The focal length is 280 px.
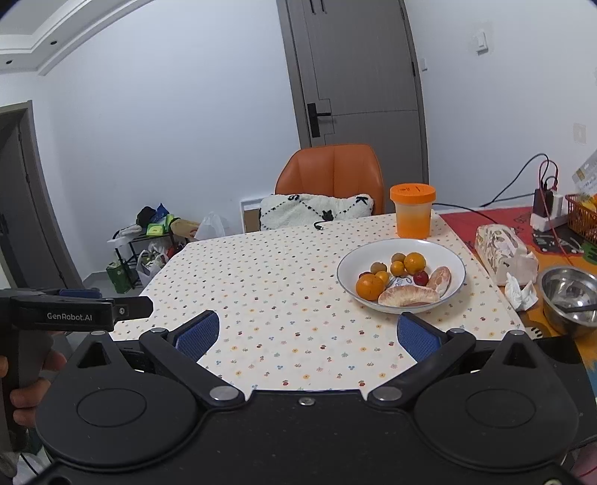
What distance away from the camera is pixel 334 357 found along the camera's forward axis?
0.328 metres

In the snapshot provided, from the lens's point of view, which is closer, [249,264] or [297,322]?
[297,322]

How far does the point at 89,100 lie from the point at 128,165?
76.3cm

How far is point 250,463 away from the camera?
0.037 m

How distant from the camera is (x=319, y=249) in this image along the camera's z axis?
607mm

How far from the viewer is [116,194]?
1942 millimetres

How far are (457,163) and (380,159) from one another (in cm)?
58.5

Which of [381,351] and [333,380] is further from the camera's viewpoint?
[381,351]

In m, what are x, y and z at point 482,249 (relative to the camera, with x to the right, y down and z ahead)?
(0.328, 0.005, 0.447)

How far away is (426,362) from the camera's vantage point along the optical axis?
2.69 inches

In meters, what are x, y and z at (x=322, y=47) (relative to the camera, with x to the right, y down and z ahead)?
(0.103, -1.309, 1.491)

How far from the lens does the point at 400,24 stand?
1385mm

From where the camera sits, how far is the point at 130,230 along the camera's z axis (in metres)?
1.868

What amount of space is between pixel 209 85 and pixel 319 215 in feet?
4.417

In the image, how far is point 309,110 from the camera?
1687mm

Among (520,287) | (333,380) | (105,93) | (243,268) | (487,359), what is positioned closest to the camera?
(487,359)

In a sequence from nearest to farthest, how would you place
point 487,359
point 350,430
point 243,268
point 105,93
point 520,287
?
point 350,430
point 487,359
point 520,287
point 243,268
point 105,93

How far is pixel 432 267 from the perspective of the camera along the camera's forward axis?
1.462 ft

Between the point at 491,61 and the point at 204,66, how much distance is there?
174.1 centimetres

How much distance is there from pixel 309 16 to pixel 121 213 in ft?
6.990

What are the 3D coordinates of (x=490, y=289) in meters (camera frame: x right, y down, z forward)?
(0.286, 0.067, 0.363)

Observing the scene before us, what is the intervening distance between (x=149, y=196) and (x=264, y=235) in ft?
5.612

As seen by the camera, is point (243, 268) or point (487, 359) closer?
point (487, 359)
